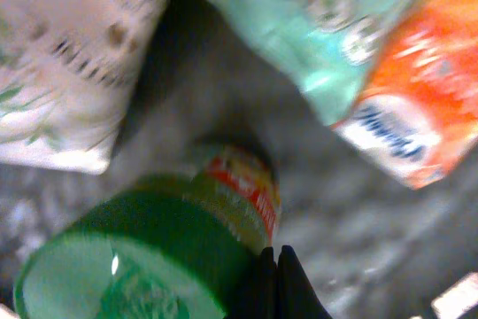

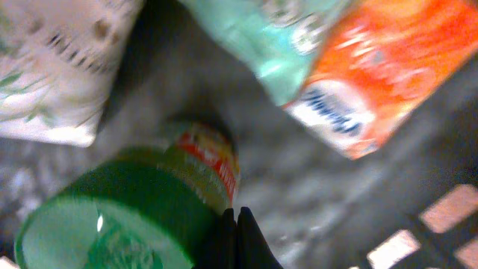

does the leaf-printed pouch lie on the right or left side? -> left
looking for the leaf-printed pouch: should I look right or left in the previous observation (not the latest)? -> left
